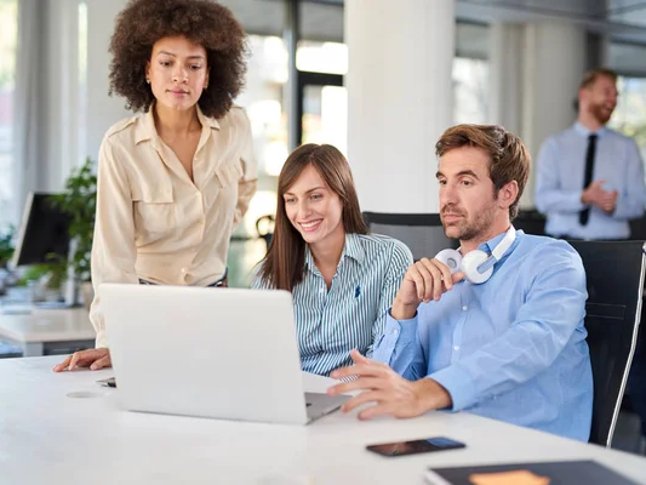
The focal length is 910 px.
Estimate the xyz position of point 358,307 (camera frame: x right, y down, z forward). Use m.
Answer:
(0.09, 0.17, 2.35)

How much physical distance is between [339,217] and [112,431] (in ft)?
3.60

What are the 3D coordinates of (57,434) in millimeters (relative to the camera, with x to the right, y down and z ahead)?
(-437, 317, 1490)

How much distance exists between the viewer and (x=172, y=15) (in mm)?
2801

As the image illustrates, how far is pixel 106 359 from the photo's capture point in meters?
2.14

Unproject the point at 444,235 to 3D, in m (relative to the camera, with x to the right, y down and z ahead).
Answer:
(0.35, -0.02, 2.59)

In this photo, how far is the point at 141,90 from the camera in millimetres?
2963

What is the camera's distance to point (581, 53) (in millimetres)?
10288

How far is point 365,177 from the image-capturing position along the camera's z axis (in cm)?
482

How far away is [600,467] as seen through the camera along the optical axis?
1.24 metres

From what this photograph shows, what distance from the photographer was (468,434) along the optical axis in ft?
4.83

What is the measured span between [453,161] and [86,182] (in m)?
2.74

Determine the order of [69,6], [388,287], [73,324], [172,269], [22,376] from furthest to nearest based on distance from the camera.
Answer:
1. [69,6]
2. [73,324]
3. [172,269]
4. [388,287]
5. [22,376]

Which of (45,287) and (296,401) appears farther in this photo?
(45,287)

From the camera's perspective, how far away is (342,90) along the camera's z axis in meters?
9.60

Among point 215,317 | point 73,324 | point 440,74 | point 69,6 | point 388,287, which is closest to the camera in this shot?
point 215,317

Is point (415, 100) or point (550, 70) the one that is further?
point (550, 70)

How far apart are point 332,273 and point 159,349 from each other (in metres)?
0.92

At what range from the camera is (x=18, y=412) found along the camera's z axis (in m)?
1.65

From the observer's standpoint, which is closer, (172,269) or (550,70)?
(172,269)

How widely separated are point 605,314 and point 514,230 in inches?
10.9

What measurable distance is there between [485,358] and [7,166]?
7.26m

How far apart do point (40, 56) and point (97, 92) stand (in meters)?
1.17
